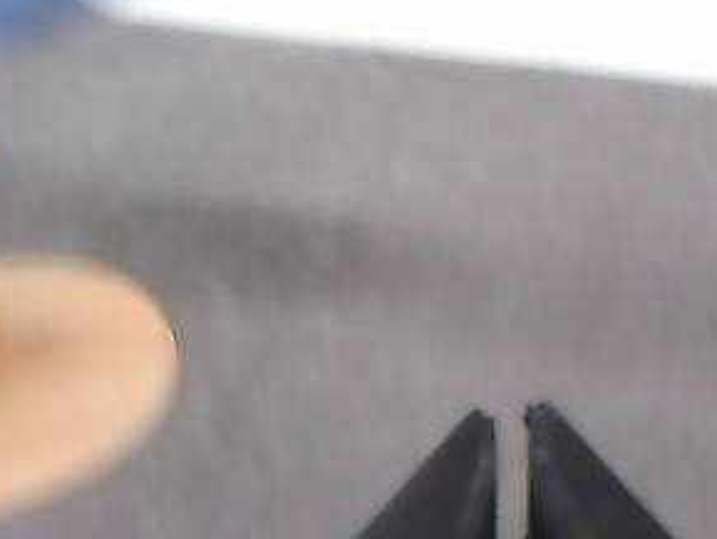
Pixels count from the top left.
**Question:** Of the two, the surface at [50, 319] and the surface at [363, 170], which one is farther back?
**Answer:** the surface at [363, 170]

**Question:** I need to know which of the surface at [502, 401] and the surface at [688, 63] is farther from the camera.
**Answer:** the surface at [688, 63]

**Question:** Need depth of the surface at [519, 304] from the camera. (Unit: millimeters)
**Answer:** 509 millimeters

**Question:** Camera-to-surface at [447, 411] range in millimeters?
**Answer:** 447 millimeters

